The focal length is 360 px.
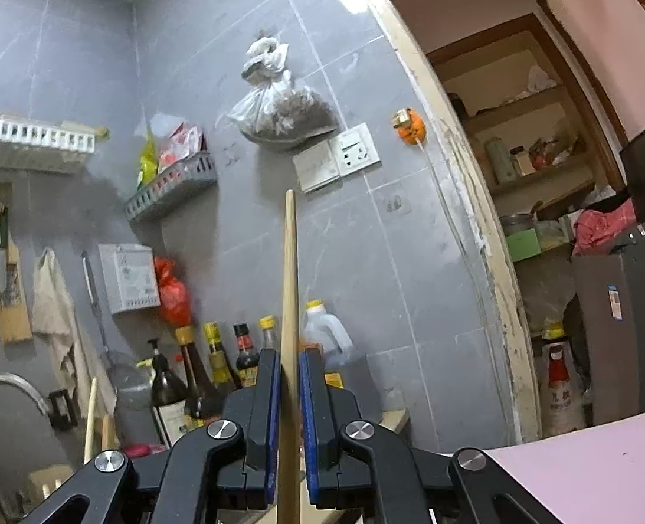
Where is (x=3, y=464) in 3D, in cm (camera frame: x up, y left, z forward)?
(-37.7, 56.9, 38.6)

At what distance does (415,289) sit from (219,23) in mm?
864

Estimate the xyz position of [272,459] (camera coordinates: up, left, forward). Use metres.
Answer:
(-0.043, 0.010, 0.071)

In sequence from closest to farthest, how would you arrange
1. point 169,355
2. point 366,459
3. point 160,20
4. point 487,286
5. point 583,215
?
point 366,459
point 487,286
point 169,355
point 160,20
point 583,215

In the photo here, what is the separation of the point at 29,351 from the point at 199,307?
0.439 metres

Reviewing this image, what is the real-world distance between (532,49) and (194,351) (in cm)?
216.0

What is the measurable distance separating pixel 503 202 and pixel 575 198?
402 millimetres

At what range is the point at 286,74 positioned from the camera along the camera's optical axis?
65.7 cm

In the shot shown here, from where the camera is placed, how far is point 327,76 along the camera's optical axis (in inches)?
27.28

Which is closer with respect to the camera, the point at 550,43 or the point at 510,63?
the point at 550,43

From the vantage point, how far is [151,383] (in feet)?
2.345

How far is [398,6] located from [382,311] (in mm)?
1866

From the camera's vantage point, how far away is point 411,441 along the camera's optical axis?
63.4 cm

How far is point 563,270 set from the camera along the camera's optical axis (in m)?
1.533

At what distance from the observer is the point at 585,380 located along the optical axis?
1187mm

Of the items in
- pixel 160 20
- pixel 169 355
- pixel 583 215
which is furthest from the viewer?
pixel 583 215

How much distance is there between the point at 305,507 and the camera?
0.373 meters

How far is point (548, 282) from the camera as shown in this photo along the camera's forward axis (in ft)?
5.183

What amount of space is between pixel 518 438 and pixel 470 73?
6.173 feet

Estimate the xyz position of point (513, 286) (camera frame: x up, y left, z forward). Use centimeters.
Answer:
(-4.2, -33.7, 57.6)

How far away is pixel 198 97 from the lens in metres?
0.859

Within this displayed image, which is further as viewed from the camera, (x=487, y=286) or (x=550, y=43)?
(x=550, y=43)
